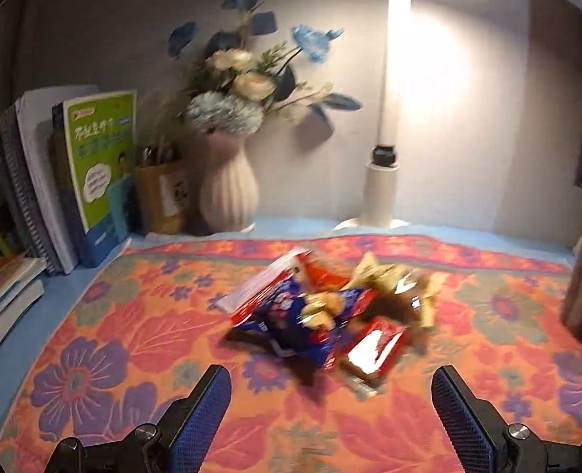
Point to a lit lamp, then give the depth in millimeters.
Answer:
(389, 139), 399 millimeters

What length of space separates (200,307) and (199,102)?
26.8cm

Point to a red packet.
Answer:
(374, 349)

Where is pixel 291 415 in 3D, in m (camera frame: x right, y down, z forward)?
(-0.002, 0.126, 0.186)

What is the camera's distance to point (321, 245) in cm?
39.1

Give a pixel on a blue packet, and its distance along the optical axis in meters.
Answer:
(299, 330), 0.223 meters

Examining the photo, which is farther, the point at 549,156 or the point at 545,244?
the point at 545,244

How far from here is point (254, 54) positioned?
38.7 centimetres

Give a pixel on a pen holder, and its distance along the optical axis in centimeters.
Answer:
(162,198), 46.1 centimeters

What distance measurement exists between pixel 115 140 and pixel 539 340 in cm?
66.6

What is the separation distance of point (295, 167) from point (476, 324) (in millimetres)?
373

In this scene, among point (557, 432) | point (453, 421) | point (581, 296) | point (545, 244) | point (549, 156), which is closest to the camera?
point (453, 421)

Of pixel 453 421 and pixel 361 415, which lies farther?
pixel 361 415

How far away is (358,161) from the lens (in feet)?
1.61

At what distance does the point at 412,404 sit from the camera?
18.5 cm

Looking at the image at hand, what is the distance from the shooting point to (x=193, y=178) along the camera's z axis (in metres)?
0.51

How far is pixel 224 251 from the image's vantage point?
1.289 feet

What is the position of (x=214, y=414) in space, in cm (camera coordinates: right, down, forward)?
(-2.9, 6.2, 9.1)

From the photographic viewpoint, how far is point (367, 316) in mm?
258

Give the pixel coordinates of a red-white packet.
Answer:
(277, 281)

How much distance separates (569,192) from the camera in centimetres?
42.4

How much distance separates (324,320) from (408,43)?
447mm
